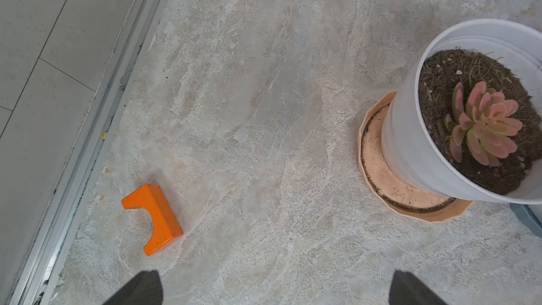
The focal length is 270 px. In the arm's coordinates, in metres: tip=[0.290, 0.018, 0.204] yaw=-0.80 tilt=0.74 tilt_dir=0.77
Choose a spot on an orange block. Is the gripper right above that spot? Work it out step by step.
Orange block: at (146, 197)
Going straight down, the gripper lands at: (276, 233)
Error right in the image: about -0.127 m
Error up in the image: about 0.034 m
Image right, in the arm's axes = (cos(yaw), sin(yaw)) = (cos(-0.80), sin(-0.80)) = (0.697, -0.717)
Image up, in the arm's axes = (-sin(yaw), cos(yaw)) = (0.717, 0.697)
Move = error right * image right + error up * image up = -0.127 * (0.697, -0.717) + 0.034 * (0.717, 0.697) = (-0.064, 0.115) m
Goal = tip + move = (0.290, 0.018) + (-0.064, 0.115) = (0.226, 0.133) m
Length of the move = sqrt((-0.064)^2 + 0.115^2) = 0.132 m
Lined up (within 0.02 m)? 0.132 >= 0.02, so no
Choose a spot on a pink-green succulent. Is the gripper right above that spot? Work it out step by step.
Pink-green succulent: at (485, 124)
Going straight down, the gripper lands at: (276, 233)
Error right in the image: about 0.162 m
Error up in the image: about 0.081 m
Image right, in the arm's axes = (cos(yaw), sin(yaw)) = (cos(-0.80), sin(-0.80)) = (0.697, -0.717)
Image up, in the arm's axes = (-sin(yaw), cos(yaw)) = (0.717, 0.697)
Move = error right * image right + error up * image up = 0.162 * (0.697, -0.717) + 0.081 * (0.717, 0.697) = (0.171, -0.060) m
Goal = tip + move = (0.290, 0.018) + (0.171, -0.060) = (0.461, -0.042) m
Length of the move = sqrt(0.171^2 + (-0.060)^2) = 0.181 m
Lined up (within 0.02 m)? 0.181 >= 0.02, so no
